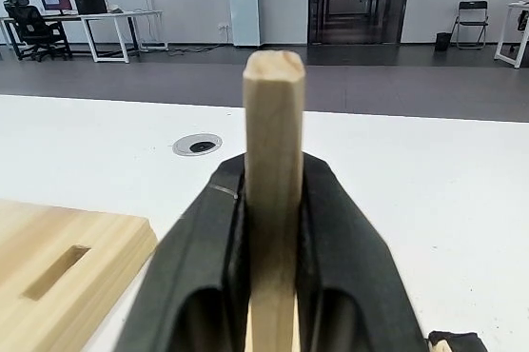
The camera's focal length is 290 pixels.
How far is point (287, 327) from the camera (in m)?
0.082
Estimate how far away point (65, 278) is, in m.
0.144
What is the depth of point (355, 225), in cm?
6.1
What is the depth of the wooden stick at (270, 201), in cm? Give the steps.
Actual size ≈ 1.3 cm
Opposite edges: (245, 201), (300, 201)
Apparent size = 300 - 245 = 55 px
Distance from the camera = focal length · actual size / apparent size = 290 · 1.3 / 55 = 6.9 cm
